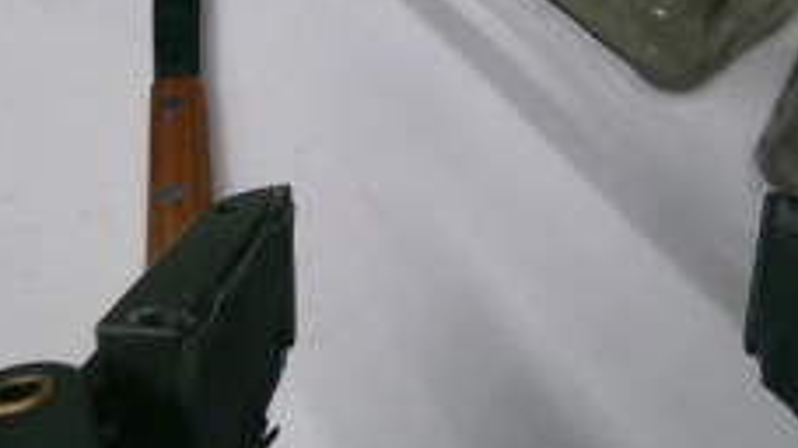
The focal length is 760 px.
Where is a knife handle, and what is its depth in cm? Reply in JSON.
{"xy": [176, 96], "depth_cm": 19.2}
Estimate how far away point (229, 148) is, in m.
0.19
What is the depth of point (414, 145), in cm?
18.8
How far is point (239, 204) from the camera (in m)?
0.09
